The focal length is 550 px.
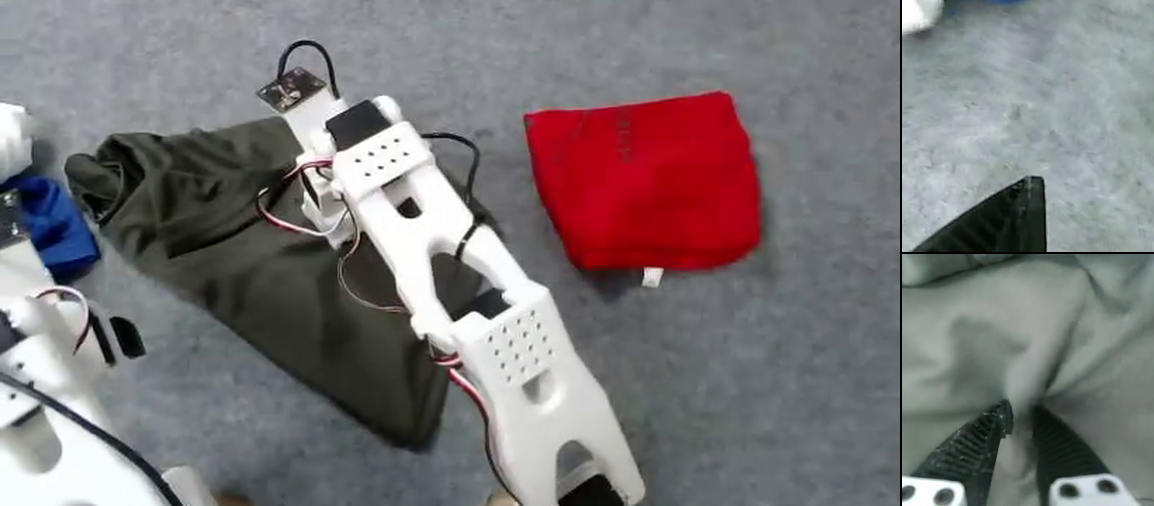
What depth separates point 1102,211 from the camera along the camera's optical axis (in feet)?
0.618

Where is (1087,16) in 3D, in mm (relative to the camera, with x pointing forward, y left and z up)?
(173, -19, 35)

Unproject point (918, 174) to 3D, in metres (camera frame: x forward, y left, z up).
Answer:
(0.192, 0.037, -0.016)

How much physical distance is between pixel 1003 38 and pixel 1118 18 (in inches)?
1.46

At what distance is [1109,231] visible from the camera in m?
0.190

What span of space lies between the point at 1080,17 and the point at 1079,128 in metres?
0.036

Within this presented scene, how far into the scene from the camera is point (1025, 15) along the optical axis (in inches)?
6.89

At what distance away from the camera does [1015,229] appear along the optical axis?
115mm

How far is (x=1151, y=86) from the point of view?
0.177 metres

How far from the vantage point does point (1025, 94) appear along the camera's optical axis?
0.181 meters

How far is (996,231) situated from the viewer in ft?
0.362

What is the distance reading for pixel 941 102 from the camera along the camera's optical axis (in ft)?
0.607

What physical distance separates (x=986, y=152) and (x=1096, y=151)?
37 mm

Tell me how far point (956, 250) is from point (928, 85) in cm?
8.9

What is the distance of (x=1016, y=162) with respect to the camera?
7.36 inches

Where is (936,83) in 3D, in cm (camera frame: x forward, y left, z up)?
(18.4, 3.0, 1.4)

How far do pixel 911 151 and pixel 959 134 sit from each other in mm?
18
